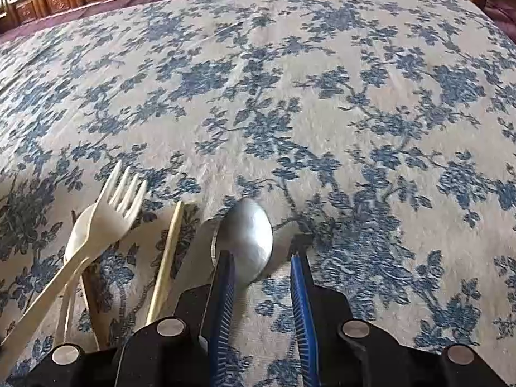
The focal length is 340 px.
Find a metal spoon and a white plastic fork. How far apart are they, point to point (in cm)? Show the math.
Metal spoon: pixel (243, 233), depth ~ 16.6 cm
White plastic fork: pixel (107, 220), depth ~ 17.4 cm
Gap in the image plane ~ 7.6 cm
Depth gap = 17.4 - 16.6 = 0.8 cm
Straight-line distance = sqrt(gap in the image plane**2 + depth gap**2) = sqrt(7.6**2 + 0.8**2) = 7.6 cm
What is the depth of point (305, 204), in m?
0.189
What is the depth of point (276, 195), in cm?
19.6
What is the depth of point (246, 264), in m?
0.161
